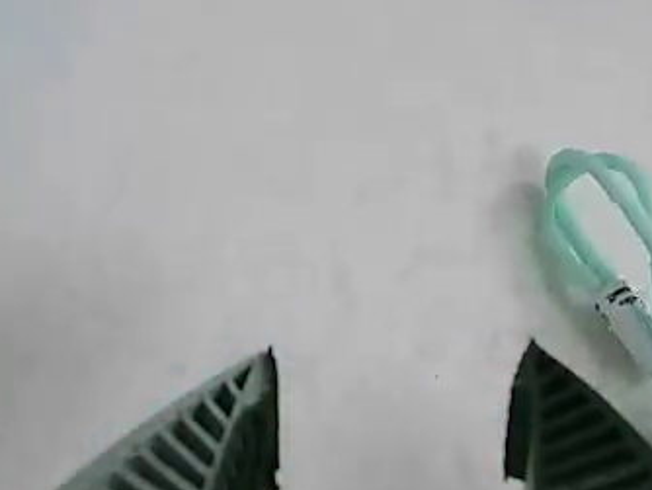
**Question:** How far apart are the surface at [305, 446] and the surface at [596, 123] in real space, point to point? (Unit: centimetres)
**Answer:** About 14.0 cm.

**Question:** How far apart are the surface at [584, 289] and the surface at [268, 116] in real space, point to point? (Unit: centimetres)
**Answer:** About 10.4 cm.

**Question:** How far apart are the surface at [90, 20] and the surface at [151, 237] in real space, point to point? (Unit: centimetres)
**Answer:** About 7.0 cm.

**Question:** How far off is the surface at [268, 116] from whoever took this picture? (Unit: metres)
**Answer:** About 0.258 m.

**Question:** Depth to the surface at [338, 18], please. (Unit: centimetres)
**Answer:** About 27.7 cm.

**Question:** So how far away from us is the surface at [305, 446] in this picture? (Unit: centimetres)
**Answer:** About 21.9 cm.

